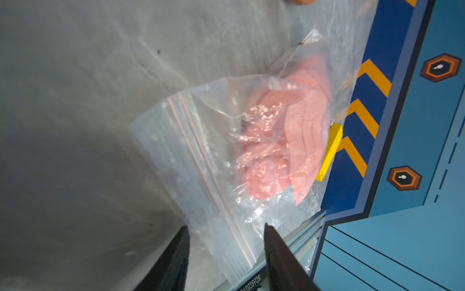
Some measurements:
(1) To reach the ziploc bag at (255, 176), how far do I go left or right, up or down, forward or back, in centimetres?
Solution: 1.9 to the right, then 1.8 up, then 2.8 forward
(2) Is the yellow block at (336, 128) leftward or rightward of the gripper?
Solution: right
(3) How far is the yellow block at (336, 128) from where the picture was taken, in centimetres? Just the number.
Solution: 26.3
